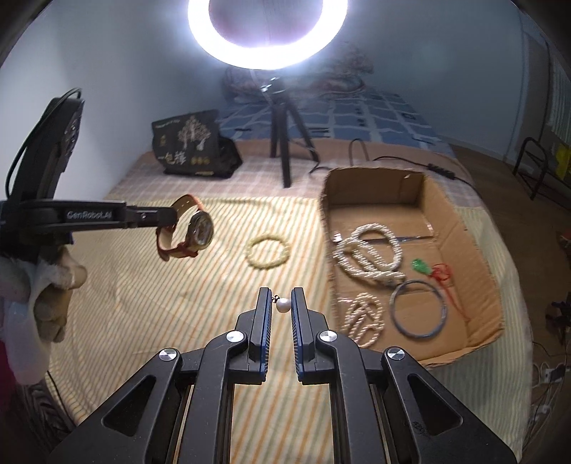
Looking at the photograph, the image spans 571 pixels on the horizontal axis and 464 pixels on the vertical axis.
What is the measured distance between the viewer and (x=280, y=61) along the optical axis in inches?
10.85

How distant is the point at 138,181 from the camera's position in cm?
51.1

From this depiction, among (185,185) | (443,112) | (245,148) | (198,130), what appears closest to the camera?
(198,130)

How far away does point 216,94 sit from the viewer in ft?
3.08

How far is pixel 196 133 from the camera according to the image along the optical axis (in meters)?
0.40

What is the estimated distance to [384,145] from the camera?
47.6 centimetres

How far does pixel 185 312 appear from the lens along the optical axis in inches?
9.44

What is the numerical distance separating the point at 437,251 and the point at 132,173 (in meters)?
0.78

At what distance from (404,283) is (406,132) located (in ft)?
2.00

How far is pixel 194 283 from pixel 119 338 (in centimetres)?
14.2

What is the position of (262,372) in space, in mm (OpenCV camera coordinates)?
(-6, 45, 63)

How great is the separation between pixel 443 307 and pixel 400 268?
0.07m

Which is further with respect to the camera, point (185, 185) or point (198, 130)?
point (185, 185)

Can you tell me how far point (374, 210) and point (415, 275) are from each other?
12.2 centimetres

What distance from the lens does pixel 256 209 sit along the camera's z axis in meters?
0.35

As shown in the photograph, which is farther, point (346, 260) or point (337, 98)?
point (337, 98)

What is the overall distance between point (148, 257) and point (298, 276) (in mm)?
241

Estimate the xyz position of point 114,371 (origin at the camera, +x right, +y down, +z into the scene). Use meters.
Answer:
(-0.217, 0.174, 0.183)

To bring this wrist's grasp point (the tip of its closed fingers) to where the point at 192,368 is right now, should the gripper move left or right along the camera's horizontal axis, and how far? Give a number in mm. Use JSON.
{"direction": "left", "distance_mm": 31}

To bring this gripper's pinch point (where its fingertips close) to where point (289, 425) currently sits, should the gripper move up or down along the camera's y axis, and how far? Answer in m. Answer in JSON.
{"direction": "down", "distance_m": 0.134}

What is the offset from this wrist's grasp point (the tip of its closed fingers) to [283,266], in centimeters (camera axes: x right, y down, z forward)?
(0.3, -0.1, 14.1)

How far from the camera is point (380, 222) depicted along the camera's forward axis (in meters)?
0.29

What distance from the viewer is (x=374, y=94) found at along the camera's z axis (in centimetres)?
101.9

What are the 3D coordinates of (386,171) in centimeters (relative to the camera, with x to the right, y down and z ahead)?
(15.6, -9.7, 28.6)

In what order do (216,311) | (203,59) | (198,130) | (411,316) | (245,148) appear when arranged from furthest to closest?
(203,59) > (245,148) > (198,130) > (216,311) > (411,316)

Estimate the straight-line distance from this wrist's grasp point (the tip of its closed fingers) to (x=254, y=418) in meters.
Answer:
0.14

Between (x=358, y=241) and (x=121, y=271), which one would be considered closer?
(x=358, y=241)
